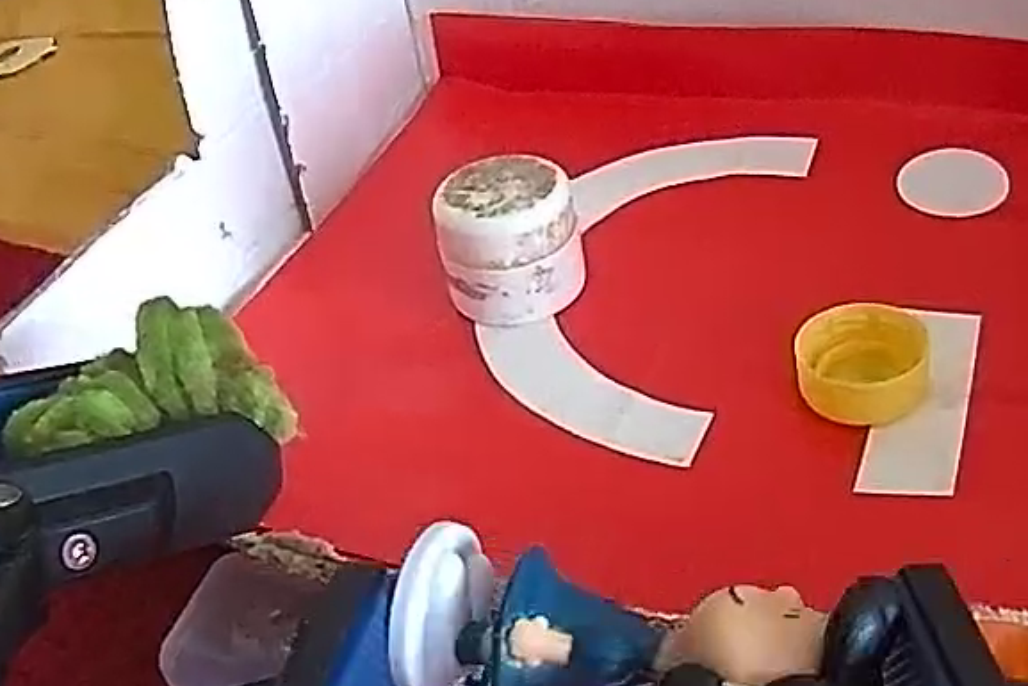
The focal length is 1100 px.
If the green knot and the yellow cap at (863, 362) exchange spots in this image, where does the green knot sit relative to the yellow cap at (863, 362), left or right? Answer: right
To push the green knot off the farther of the photo's left and right edges, which side of it do I poke, left or right? Answer: left
If an ultrasonic sensor beside the lens pinged both, which echo would return last: the yellow cap at (863, 362) or the green knot? Answer: the yellow cap
Turn this picture upside down. Is the white jar then on the right or left of the yellow cap at (863, 362)? Answer: right
